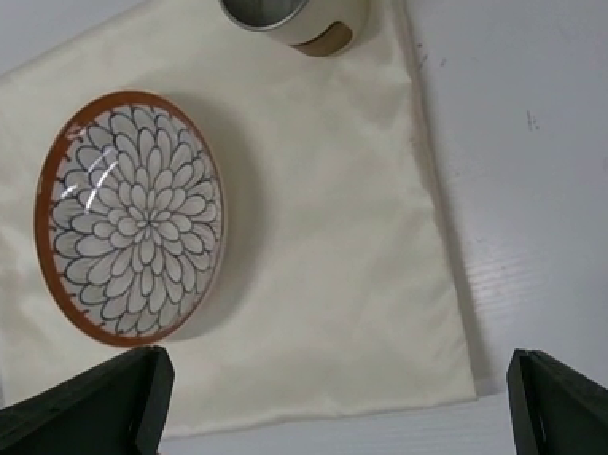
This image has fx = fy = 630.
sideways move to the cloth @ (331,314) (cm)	left 1.7
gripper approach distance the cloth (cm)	19.7
